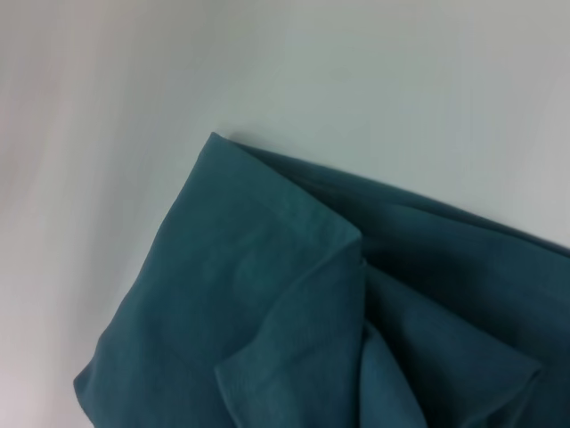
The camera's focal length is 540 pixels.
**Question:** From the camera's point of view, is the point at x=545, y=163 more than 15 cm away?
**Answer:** yes

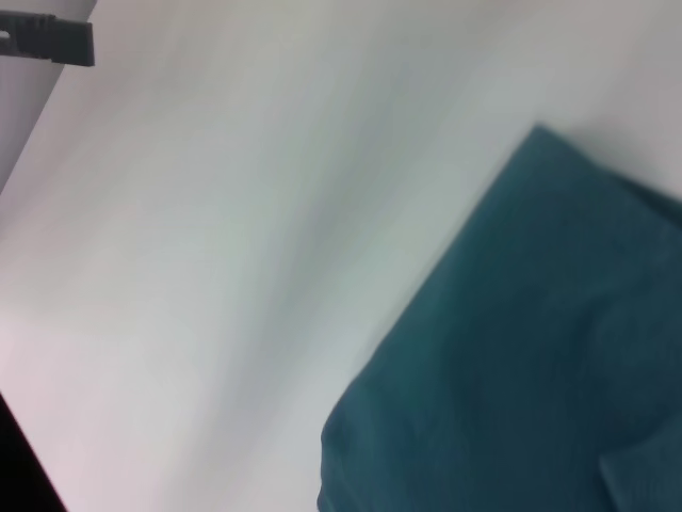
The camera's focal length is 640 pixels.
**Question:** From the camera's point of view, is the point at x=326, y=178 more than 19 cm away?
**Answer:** yes

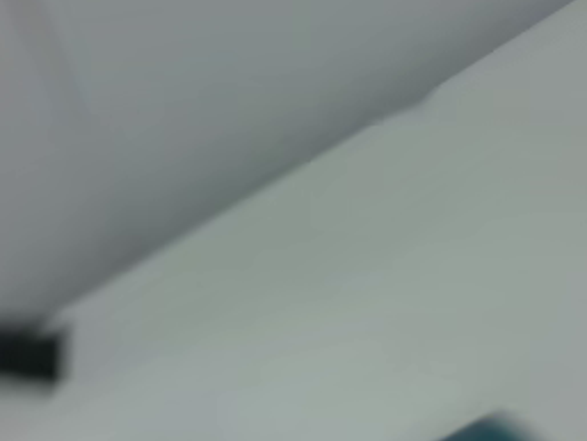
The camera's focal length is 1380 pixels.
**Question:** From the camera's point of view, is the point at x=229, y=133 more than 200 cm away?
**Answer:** no

